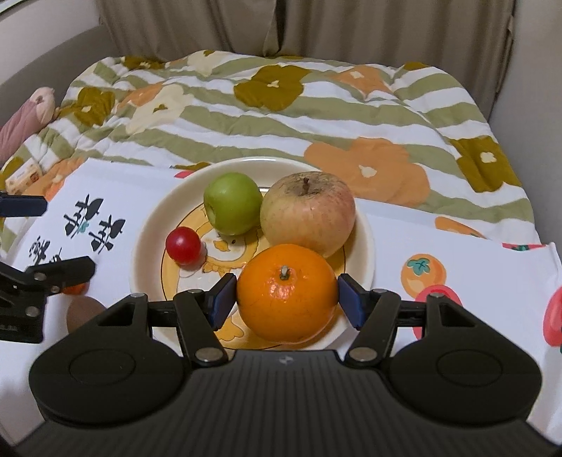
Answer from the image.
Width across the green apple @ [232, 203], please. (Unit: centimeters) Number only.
5.1

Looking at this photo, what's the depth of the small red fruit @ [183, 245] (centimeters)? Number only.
20.3

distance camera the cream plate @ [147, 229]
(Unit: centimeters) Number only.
21.3

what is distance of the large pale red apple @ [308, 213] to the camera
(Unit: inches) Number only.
6.9

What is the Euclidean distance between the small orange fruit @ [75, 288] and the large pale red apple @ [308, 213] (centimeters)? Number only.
24.3

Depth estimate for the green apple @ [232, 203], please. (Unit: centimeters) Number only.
20.4

